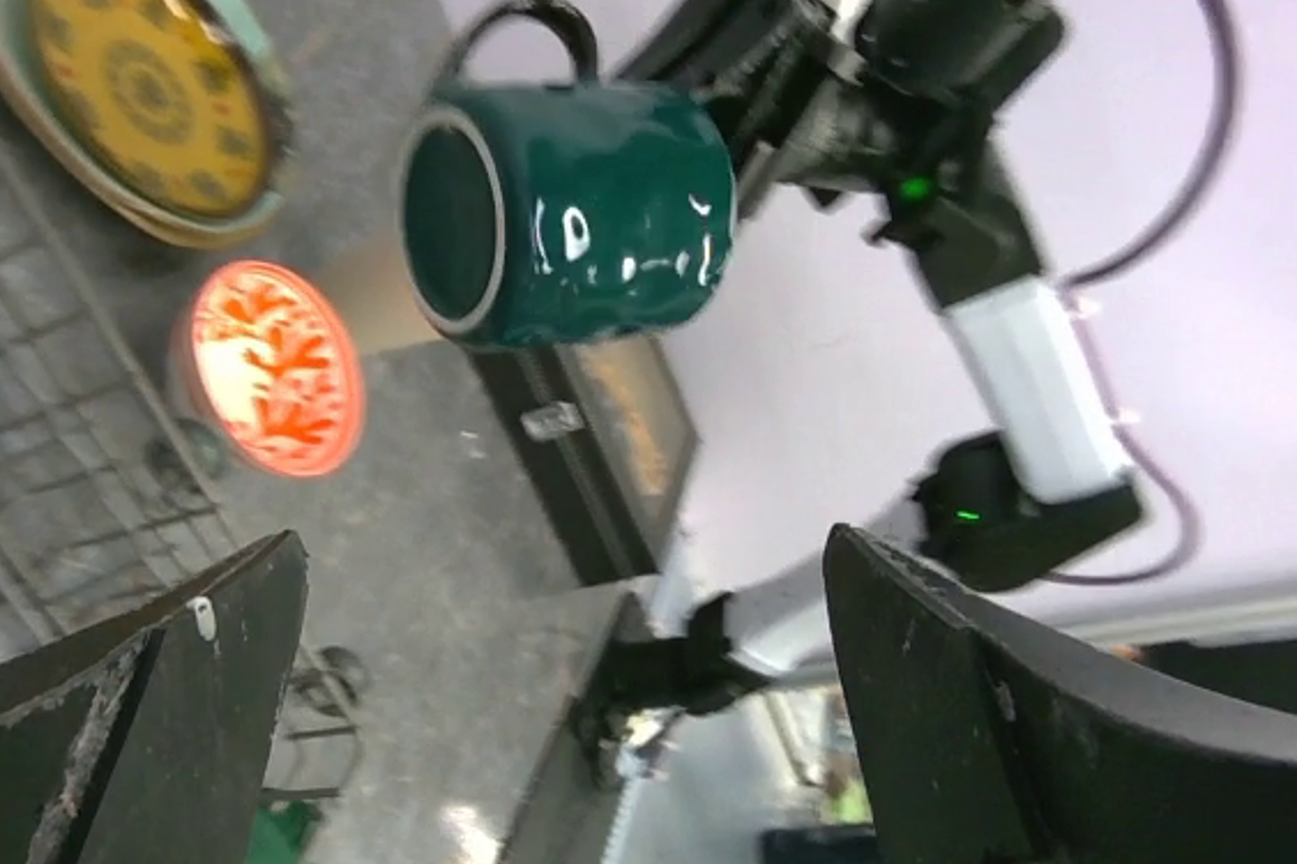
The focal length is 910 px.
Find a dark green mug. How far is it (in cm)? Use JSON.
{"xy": [567, 210], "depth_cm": 26.3}
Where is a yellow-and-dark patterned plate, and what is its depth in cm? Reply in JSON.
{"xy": [153, 84], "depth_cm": 47.4}
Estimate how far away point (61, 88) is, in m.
0.413
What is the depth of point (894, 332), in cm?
93.5
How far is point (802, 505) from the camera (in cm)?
105.3
